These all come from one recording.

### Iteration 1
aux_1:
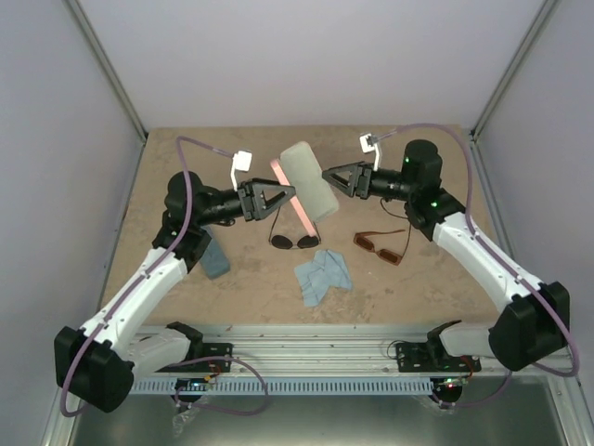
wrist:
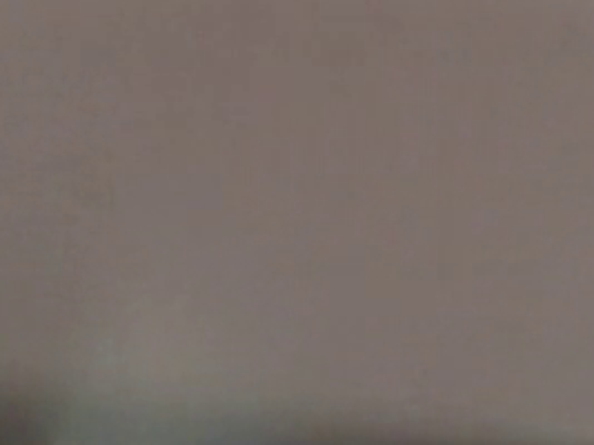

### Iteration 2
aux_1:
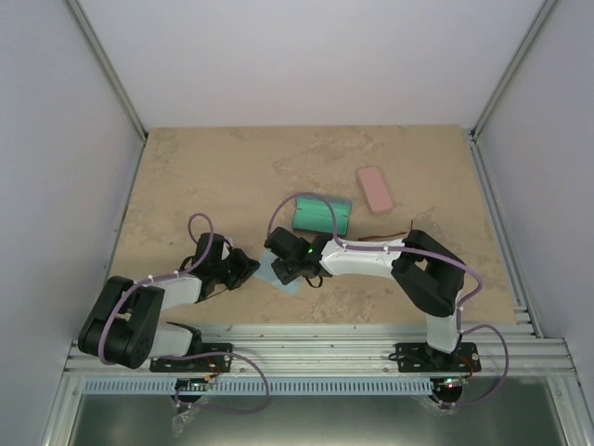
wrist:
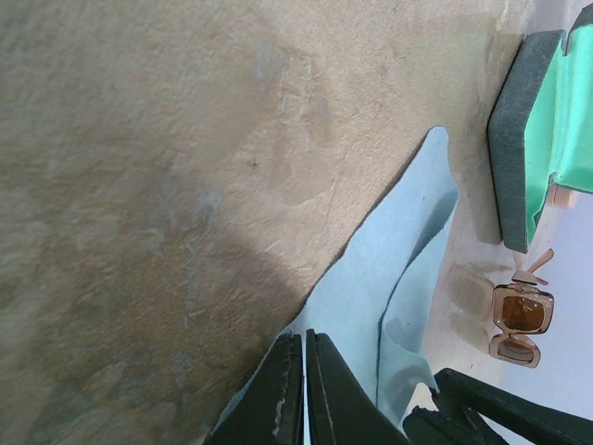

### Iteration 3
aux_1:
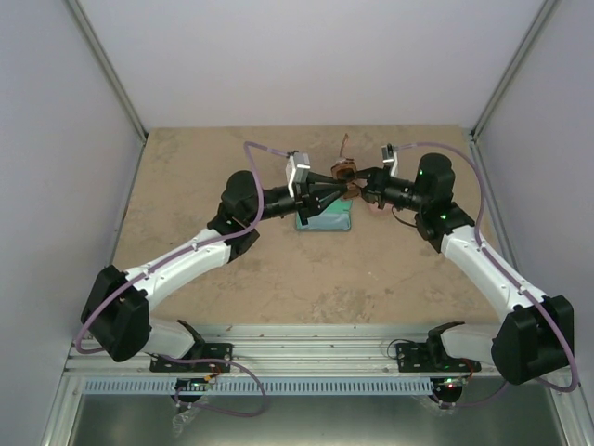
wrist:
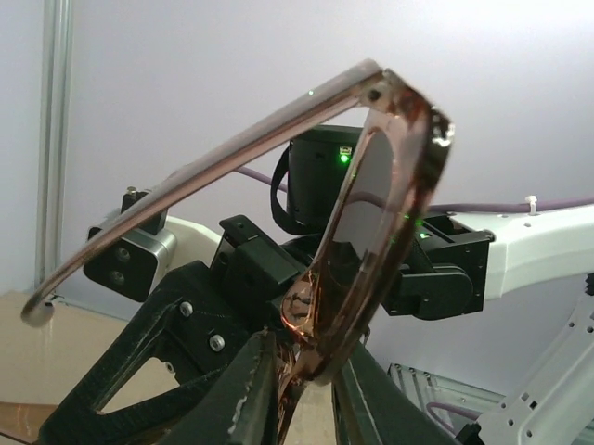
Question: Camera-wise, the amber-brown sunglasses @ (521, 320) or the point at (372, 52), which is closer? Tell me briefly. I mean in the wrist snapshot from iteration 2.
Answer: The closer one is the point at (372, 52).

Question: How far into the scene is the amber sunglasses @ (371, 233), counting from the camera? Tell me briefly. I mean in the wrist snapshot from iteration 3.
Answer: The depth is 2.9 inches.

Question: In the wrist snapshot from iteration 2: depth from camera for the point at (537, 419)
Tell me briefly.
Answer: It's 5.1 inches away.

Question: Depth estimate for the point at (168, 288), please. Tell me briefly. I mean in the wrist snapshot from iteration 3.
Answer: Depth: 6.4 inches.

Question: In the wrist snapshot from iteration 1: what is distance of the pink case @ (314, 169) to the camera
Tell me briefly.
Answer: Roughly 2.1 inches.

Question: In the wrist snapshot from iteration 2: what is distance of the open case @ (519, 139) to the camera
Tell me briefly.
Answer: About 6.7 inches.

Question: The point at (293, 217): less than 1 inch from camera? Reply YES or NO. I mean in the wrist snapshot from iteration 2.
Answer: NO

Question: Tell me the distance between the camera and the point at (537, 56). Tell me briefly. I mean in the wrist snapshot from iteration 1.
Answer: That's 1.9 inches.

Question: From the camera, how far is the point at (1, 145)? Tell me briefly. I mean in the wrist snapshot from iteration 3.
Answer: 23.0 inches from the camera.

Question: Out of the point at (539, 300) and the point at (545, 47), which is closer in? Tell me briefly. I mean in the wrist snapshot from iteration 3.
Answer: Looks like the point at (545, 47).

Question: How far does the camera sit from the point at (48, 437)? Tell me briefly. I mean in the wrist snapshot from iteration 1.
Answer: I'd estimate 2.9 inches.

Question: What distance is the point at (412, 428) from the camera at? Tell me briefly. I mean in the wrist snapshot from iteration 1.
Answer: 2.8 inches from the camera.

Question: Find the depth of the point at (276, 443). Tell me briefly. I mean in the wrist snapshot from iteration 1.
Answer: 2.9 inches from the camera.

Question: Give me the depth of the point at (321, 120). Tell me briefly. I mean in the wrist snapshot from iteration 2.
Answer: It's 3.3 inches away.

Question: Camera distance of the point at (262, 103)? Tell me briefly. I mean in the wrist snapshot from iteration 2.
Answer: Around 2.7 inches.

